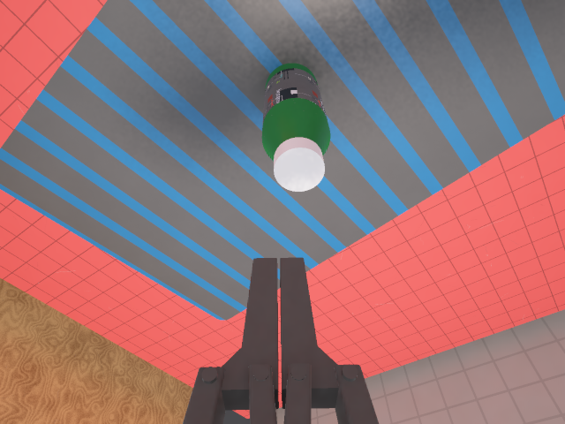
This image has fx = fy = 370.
The TCP must translate sideways to align with the bottle, by 0.01 metres to the right.
From the hand's current position, the surface at (552, 193) is to the right.
The gap between the jaw tips and the surface at (16, 214) is about 0.38 metres.
Along where the gripper points, the separation between its tips and the bottle is 0.10 metres.
Relative to the jaws, the side-to-side position of the surface at (449, 86) is 0.15 metres to the right.
The forward offset of the surface at (552, 193) from the gripper's fingertips along the tool axis is 0.21 metres.
